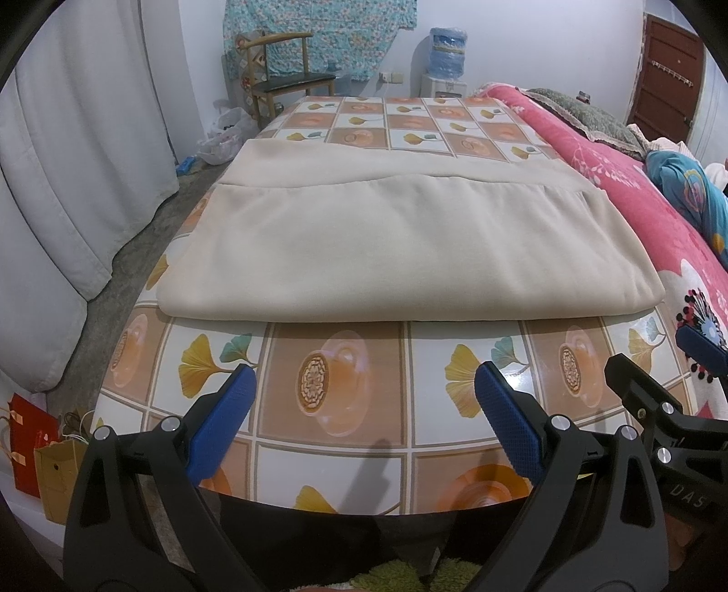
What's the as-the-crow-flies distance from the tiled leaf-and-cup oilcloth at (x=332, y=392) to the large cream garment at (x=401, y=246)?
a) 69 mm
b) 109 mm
b
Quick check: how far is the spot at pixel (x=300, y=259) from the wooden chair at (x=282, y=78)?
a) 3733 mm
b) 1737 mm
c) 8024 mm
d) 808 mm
b
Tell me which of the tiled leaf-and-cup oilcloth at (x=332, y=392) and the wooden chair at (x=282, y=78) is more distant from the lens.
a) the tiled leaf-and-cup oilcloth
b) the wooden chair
b
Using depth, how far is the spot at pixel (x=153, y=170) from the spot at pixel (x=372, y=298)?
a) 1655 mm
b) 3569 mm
a
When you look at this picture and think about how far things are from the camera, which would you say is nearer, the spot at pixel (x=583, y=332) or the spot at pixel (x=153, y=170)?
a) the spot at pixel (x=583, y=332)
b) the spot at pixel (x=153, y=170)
a
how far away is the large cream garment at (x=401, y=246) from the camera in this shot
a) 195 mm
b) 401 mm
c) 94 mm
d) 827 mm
a
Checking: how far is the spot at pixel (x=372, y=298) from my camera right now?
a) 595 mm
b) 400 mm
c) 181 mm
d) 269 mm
c
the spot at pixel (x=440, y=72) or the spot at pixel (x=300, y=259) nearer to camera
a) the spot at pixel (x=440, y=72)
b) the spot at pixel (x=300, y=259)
b
